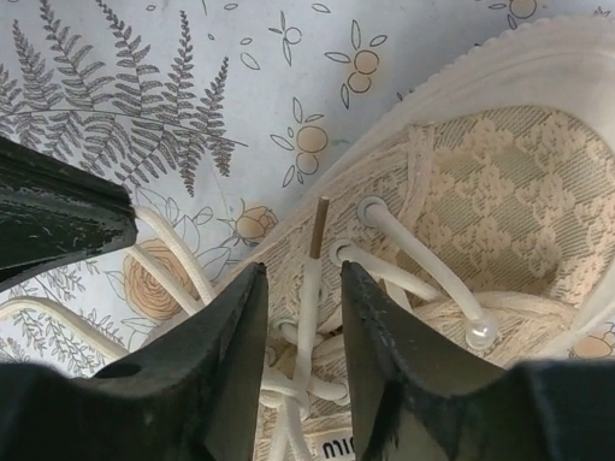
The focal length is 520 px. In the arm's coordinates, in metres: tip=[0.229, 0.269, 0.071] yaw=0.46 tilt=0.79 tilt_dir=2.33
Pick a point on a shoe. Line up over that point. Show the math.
Shoe: at (515, 191)
Where the gripper would land: (313, 265)
Gap right in the image: about 0.059 m
Gap up in the image: about 0.022 m
Image right, in the arm's axes = (cos(yaw), sin(yaw)) = (cos(0.46), sin(0.46)) = (0.896, 0.444)
Image up, in the arm's axes = (-sin(yaw), cos(yaw)) = (-0.444, 0.896)
Move = gap right * image right + gap up * image up = 0.059 * (0.896, 0.444) + 0.022 * (-0.444, 0.896) = (0.043, 0.046) m
New position = tip + move = (0.229, 0.269) + (0.043, 0.046) = (0.272, 0.315) m
Length of the move = sqrt(0.043^2 + 0.046^2) = 0.063 m
Lined up before the move (within 0.02 m)? 0.063 >= 0.02, so no
